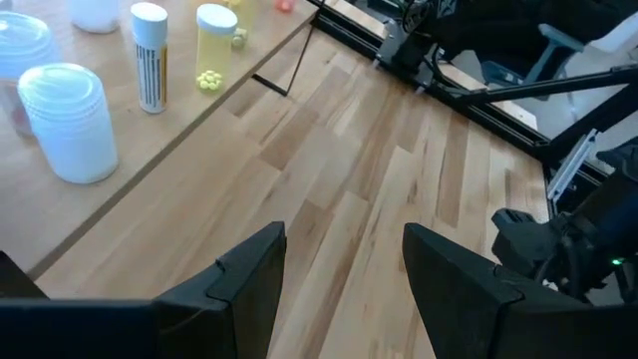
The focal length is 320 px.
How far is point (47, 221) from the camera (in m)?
0.168
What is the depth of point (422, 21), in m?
0.609
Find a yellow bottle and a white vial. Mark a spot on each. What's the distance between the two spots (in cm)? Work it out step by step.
Yellow bottle: pixel (215, 45), depth ≈ 23.8 cm
White vial: pixel (150, 57), depth ≈ 19.4 cm
Offset in the image plane ≈ 3.6 cm
Depth offset = 23.8 − 19.4 = 4.4 cm
Straight-line distance = √(offset in the image plane² + depth offset²) = √(3.6² + 4.4²) = 5.7 cm
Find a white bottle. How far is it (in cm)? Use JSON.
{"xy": [68, 122], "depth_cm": 14.7}
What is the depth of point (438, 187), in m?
0.529
